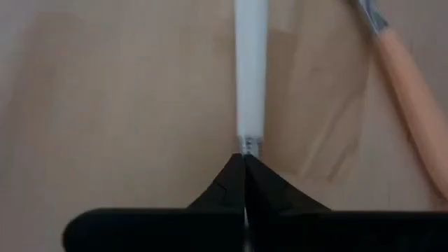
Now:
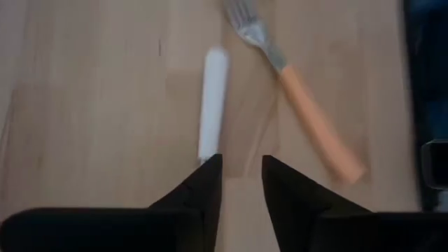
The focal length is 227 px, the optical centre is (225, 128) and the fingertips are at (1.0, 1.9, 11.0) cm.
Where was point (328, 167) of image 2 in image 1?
[433, 184]
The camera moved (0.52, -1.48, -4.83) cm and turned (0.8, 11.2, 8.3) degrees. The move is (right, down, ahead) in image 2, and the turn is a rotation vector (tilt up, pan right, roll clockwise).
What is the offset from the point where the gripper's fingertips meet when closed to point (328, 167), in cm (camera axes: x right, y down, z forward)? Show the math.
Match in image 1: (433, 184)
Lens distortion: small
Without the rotation = (433, 184) rotated by (-0.8, -11.2, -8.3) degrees = (368, 156)
Shift in x = 368 − 328 = 40 px
Pixels from centre = 368 − 225 = 143 px
Depth = (focal length × move right − pixels from centre × move ahead) / shift = (227 × 0.52 − 143 × (-4.83)) / 40 = (118.04 − (-690.69)) / 40 = 808.73 / 40 = 20.2 cm
Right of the camera = (x − centre x) × depth / focal length = (328 − 225) × 20.2 / 227 = 9.2 cm
Down from the camera = (y − centre y) × depth / focal length = (167 − 128) × 20.2 / 227 = 3.5 cm
From the fingertips = (right, down, depth) − fingertips = (9.2, 3.5, 20.2) − (1.0, 1.9, 11.0) = (8.2, 1.6, 9.2) cm
Between the fingers? no
